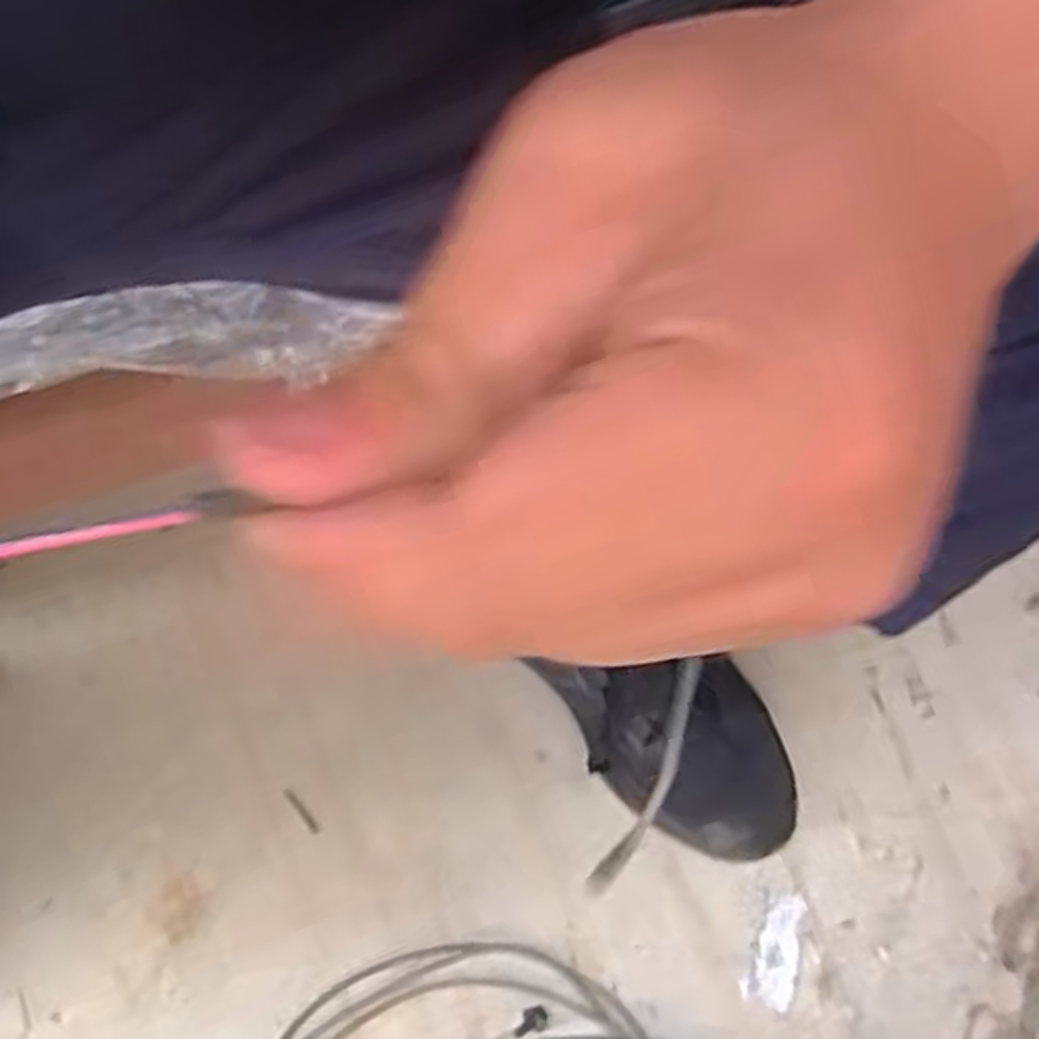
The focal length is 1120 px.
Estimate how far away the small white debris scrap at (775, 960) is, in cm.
67.1
